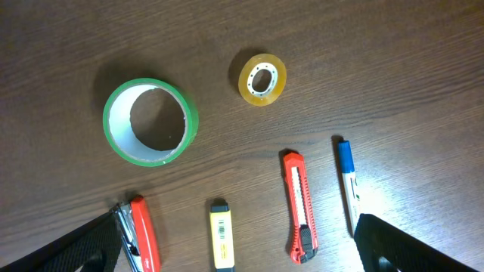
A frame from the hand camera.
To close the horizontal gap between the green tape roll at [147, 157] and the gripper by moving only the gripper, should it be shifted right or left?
left
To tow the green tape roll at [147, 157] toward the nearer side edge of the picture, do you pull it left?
yes
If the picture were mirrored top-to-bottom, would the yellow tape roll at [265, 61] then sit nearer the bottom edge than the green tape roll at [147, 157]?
yes
